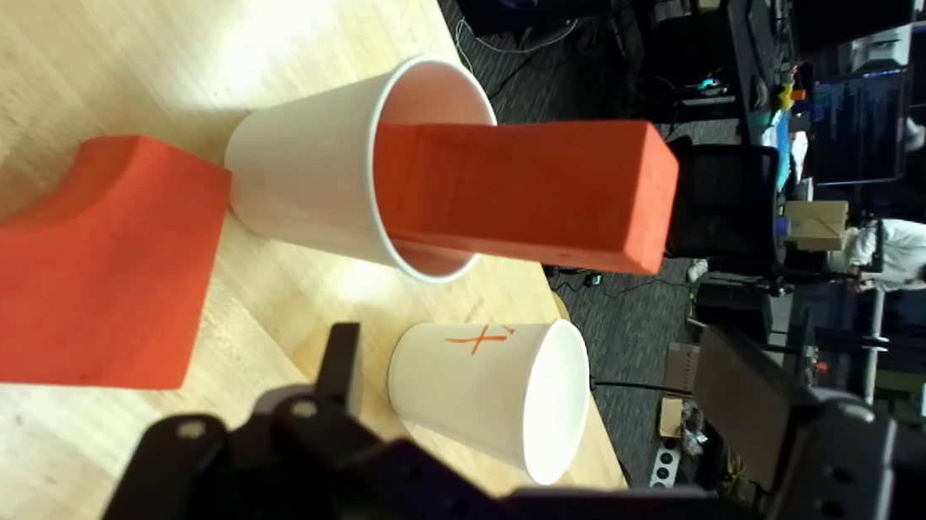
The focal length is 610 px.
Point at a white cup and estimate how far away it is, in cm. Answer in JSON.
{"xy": [302, 164], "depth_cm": 21.2}
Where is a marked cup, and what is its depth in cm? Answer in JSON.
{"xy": [465, 399], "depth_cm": 30.7}
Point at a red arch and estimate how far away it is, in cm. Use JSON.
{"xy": [75, 286], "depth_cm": 17.1}
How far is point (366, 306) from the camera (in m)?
0.32
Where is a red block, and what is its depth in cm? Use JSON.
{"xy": [536, 189], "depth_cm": 17.9}
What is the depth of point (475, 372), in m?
0.31
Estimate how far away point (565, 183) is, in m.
0.17
